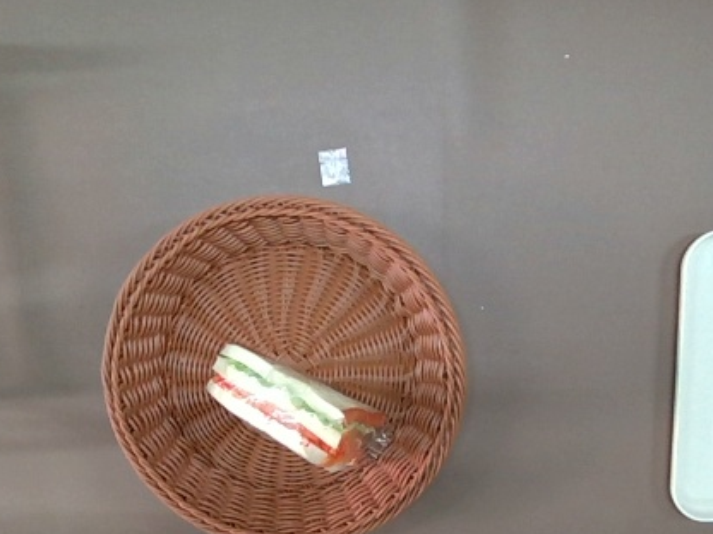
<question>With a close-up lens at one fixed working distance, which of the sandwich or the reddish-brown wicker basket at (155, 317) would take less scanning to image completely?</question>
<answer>the sandwich</answer>
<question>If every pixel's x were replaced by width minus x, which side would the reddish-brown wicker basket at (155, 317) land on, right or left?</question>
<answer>right</answer>
